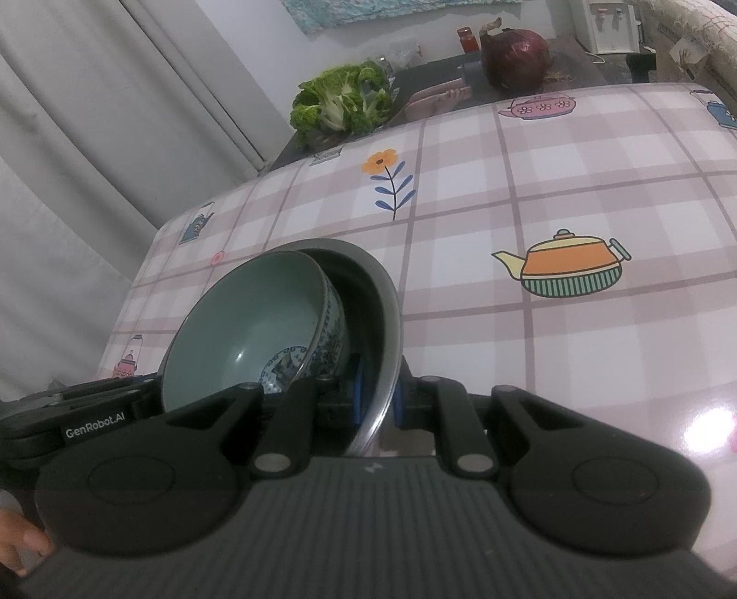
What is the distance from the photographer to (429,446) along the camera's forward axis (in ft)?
0.475

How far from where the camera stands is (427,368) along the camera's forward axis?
0.176m

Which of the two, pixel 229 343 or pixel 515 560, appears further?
pixel 229 343

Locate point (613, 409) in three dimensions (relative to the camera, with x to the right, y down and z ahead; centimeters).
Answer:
(10.7, 5.7, 11.8)

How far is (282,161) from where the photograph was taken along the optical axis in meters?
0.554

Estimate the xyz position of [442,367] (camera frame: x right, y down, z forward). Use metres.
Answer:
(0.036, 0.044, 0.172)

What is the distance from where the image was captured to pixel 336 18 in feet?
4.785

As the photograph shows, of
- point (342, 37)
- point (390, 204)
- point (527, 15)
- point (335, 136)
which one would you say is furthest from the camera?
point (342, 37)

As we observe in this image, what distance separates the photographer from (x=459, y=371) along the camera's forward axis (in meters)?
0.166

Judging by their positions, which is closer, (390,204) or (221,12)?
(390,204)

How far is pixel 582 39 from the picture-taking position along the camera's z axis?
3.721 feet

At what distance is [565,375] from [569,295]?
4.4 cm

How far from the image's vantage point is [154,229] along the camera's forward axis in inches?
47.55

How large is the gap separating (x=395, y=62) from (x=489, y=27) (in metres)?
1.398

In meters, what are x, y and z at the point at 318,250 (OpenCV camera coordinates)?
(-0.029, -0.016, 0.176)

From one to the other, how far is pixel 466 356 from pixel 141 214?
146.8 cm

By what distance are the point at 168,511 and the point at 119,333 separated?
49.2 centimetres

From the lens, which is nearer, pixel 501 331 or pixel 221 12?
pixel 501 331

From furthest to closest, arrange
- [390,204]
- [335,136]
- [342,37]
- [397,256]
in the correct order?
[342,37]
[335,136]
[390,204]
[397,256]

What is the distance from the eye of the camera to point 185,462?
5.0 centimetres

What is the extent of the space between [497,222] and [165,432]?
0.207 metres

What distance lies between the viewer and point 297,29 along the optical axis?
156.3 cm

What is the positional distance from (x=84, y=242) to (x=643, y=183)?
1464 millimetres
